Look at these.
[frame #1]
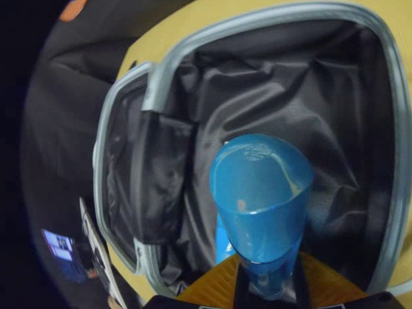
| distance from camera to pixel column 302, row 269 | 9 centimeters |
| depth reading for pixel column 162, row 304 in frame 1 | 7 centimeters |
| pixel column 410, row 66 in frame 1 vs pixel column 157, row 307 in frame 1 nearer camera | Pixel column 157, row 307 in frame 1 |
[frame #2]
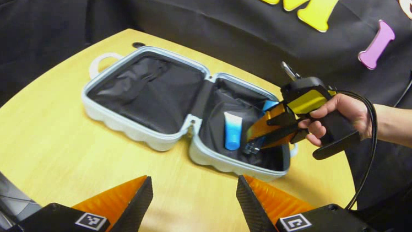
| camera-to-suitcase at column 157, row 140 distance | 28 centimeters |
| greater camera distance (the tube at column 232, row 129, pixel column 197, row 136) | The tube at column 232, row 129 |
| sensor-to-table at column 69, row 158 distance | 22 centimeters |
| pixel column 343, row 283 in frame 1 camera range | 7 centimeters |
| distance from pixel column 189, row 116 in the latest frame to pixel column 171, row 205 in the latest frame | 18 centimeters |
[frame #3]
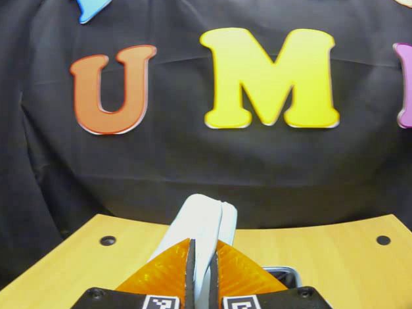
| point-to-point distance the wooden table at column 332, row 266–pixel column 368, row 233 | 20 centimeters |
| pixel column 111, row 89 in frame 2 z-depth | 31 centimeters |
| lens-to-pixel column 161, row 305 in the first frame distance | 7 centimeters |
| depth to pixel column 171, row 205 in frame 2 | 25 centimeters |
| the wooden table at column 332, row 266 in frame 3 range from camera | 36 centimeters |
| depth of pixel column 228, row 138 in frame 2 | 38 centimeters |
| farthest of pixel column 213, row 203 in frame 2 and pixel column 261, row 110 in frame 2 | Pixel column 261, row 110 in frame 2 |
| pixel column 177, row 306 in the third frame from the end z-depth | 7 centimeters |
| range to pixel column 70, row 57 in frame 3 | 52 centimeters |
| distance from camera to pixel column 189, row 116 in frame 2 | 32 centimeters |
